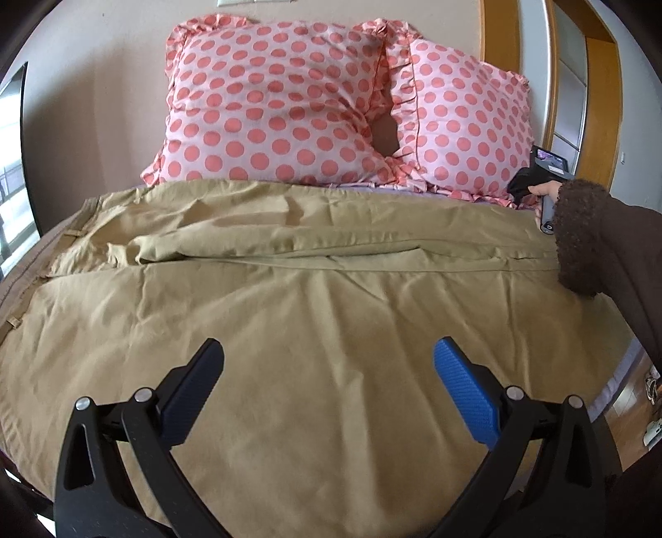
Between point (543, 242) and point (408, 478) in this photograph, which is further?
point (543, 242)

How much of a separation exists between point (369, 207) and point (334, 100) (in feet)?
0.853

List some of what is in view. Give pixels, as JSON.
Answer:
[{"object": "brown sleeve", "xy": [600, 248]}]

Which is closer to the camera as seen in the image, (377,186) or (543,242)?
(543,242)

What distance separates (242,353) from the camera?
0.142m

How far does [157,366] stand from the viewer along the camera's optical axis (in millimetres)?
120

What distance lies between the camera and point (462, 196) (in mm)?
426

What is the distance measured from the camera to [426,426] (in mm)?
108

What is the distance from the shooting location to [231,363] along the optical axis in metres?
0.135

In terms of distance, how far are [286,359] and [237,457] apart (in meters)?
0.066

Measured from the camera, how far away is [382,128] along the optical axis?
1.668 feet

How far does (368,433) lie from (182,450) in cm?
9.4

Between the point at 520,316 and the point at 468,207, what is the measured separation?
0.732 ft

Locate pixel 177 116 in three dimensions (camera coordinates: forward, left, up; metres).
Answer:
(0.323, 0.267, 0.270)

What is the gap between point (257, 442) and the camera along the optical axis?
3.86 inches

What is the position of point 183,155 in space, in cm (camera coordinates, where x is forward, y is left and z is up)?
(32.4, 23.2, 18.2)

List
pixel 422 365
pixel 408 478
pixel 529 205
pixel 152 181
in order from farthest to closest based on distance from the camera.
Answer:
pixel 529 205
pixel 152 181
pixel 422 365
pixel 408 478

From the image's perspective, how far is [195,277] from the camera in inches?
7.28
